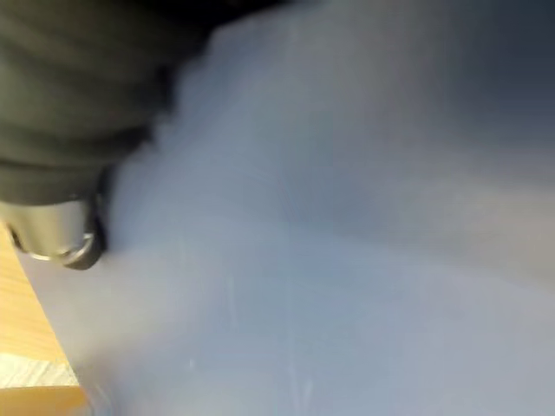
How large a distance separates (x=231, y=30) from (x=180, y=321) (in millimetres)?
91

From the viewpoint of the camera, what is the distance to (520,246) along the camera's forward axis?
0.151 feet

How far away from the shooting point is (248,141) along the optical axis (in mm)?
59

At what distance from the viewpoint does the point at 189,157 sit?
0.067 metres

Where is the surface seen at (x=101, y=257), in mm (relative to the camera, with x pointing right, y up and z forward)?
(-82, -19, 129)

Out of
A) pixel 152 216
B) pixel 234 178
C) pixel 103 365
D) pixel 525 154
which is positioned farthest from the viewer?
pixel 103 365

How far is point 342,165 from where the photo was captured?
53mm

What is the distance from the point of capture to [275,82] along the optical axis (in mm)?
51

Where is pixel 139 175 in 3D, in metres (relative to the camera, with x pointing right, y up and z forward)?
(-0.039, 0.013, 0.079)

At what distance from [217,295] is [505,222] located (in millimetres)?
72

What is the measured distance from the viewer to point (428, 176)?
4.7 cm

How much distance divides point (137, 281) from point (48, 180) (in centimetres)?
6.9

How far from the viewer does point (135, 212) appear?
0.090 meters

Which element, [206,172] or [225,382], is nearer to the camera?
[206,172]

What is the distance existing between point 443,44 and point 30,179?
8.8 centimetres

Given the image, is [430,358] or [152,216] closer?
[430,358]

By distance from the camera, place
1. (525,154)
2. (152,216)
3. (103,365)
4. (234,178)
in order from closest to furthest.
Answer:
1. (525,154)
2. (234,178)
3. (152,216)
4. (103,365)

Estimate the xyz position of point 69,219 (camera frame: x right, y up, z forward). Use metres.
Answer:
(-0.058, 0.000, 0.076)

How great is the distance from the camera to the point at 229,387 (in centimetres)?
9.7

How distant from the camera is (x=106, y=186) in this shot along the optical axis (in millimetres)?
87

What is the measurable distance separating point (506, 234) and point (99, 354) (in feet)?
0.679

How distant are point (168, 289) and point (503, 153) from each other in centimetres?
10.4

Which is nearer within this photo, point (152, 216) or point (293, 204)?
point (293, 204)
